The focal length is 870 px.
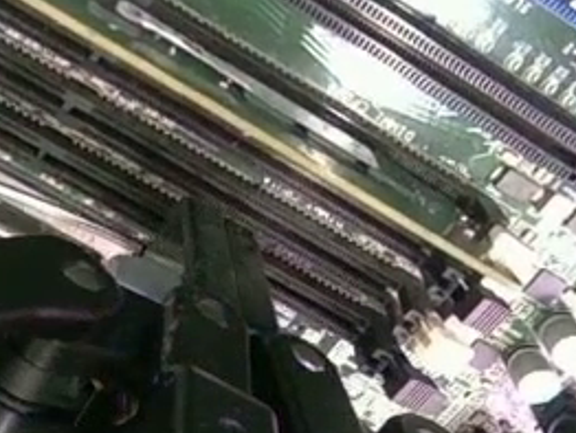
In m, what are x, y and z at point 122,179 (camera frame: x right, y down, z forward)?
(-0.031, -0.007, 0.161)

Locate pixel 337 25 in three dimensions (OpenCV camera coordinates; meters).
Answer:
(0.007, -0.030, 0.144)

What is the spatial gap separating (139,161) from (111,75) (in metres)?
0.02

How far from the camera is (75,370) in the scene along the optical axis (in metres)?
0.10

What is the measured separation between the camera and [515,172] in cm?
16.7

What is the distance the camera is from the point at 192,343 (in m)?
0.11

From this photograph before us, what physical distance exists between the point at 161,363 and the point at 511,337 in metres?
0.10

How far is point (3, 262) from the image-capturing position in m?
0.10

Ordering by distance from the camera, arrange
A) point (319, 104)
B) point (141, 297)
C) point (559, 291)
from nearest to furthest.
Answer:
point (141, 297), point (319, 104), point (559, 291)

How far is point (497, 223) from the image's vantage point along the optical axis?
15.7 cm

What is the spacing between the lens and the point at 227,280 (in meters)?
0.14

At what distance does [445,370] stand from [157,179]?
0.06 metres

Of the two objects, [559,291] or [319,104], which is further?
[559,291]

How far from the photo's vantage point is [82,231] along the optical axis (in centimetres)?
16.7

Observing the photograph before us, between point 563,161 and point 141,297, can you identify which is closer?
point 141,297

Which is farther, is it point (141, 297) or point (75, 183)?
point (75, 183)

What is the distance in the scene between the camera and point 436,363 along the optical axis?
165 millimetres

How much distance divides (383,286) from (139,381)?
0.241 ft

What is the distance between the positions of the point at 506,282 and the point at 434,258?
0.01 metres

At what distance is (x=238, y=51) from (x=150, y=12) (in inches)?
0.64

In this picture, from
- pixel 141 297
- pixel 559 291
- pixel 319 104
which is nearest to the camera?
pixel 141 297

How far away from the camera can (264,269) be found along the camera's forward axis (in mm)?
168

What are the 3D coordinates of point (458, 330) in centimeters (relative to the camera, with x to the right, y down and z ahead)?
(3.1, 2.1, 16.5)
